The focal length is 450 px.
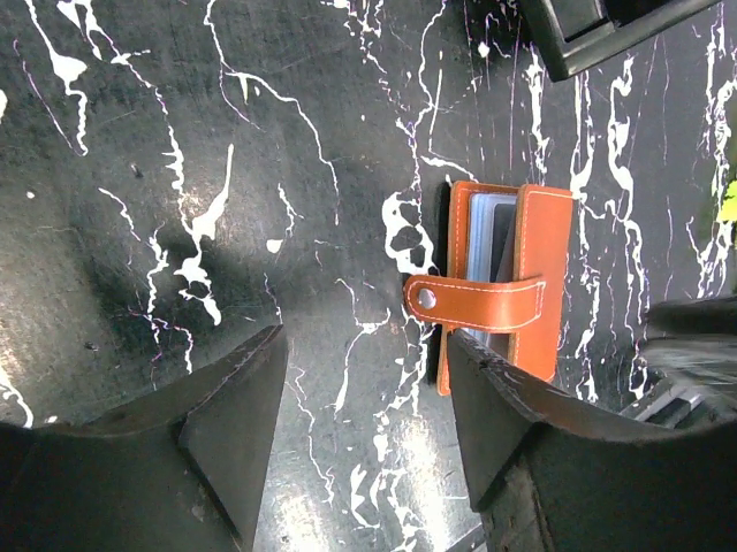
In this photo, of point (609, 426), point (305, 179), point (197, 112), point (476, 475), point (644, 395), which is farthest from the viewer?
point (644, 395)

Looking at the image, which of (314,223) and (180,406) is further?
(314,223)

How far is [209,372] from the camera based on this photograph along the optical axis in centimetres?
9.9

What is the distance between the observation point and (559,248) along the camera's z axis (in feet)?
0.713

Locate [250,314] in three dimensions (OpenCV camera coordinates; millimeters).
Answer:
(-46, 13, 171)

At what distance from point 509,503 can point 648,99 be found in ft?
0.987

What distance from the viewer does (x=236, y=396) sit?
3.73 inches

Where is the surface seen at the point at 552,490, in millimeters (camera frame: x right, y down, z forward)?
(27, 31, 65)

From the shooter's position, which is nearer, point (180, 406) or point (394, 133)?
point (180, 406)

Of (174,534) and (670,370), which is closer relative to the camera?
(174,534)

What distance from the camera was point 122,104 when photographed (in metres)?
0.139

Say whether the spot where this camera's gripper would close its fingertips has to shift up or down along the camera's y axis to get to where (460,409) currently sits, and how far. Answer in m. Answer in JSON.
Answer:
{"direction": "down", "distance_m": 0.018}

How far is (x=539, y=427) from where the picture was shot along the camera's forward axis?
0.072 metres

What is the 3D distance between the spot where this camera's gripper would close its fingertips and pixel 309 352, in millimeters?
46

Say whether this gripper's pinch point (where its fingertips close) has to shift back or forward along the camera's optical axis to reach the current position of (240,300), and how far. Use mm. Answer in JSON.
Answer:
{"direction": "forward", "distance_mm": 19}

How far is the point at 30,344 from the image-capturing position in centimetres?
13.6

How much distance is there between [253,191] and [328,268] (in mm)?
43

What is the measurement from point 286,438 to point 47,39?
159 mm

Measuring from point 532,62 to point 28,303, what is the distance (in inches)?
9.44

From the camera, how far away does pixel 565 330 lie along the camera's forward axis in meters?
0.279

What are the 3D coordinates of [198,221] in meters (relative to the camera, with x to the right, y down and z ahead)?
(-0.060, -0.021, 0.156)

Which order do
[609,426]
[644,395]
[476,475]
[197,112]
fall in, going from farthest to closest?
[644,395], [197,112], [476,475], [609,426]

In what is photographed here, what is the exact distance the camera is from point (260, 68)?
6.25 inches

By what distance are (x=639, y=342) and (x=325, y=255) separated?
26.8 centimetres

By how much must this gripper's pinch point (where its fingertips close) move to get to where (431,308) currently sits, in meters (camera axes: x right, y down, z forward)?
(0.029, -0.007, 0.051)

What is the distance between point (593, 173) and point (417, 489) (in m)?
0.209

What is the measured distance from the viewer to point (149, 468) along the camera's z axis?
5.8 centimetres
